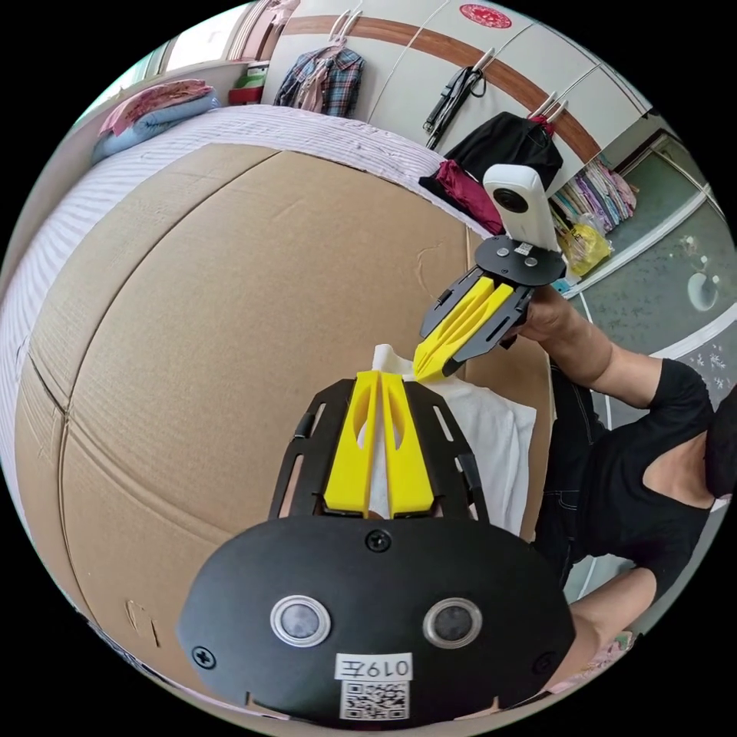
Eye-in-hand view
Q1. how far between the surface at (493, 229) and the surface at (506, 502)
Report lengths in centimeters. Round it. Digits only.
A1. 97

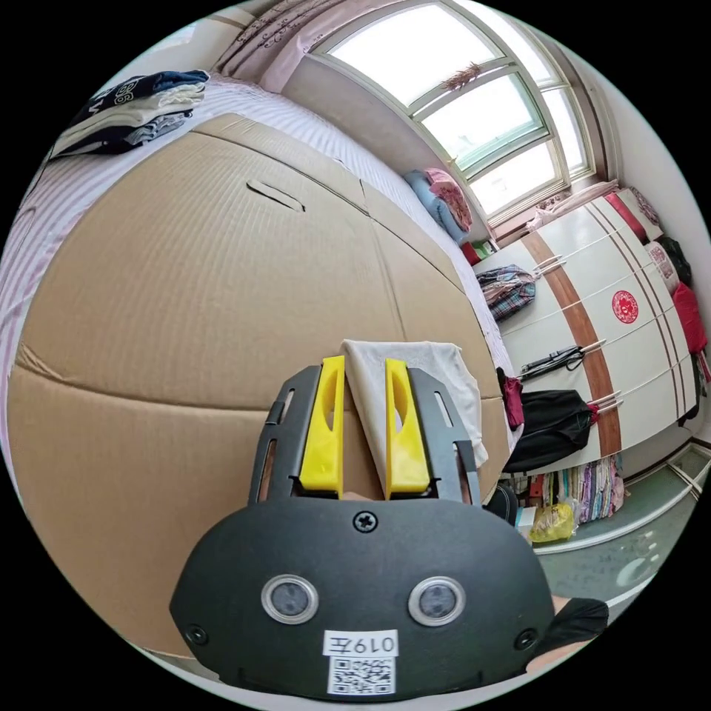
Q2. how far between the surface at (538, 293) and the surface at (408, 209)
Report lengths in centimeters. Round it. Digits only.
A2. 256

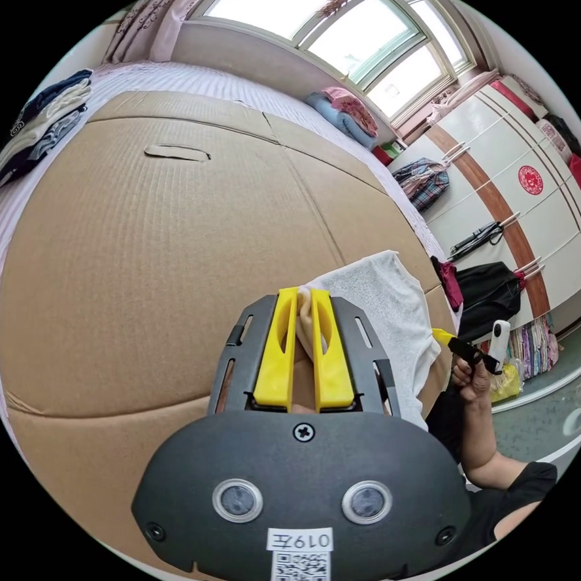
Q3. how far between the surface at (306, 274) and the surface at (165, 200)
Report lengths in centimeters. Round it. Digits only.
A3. 30

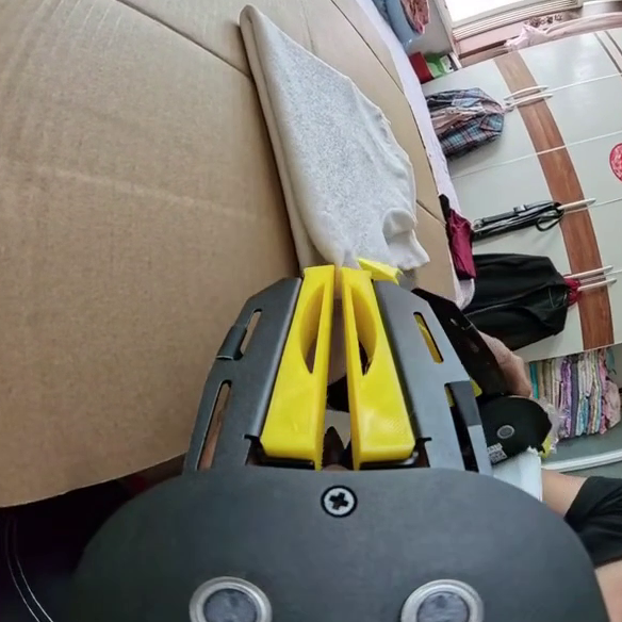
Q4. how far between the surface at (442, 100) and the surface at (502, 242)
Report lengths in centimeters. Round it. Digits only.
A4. 174

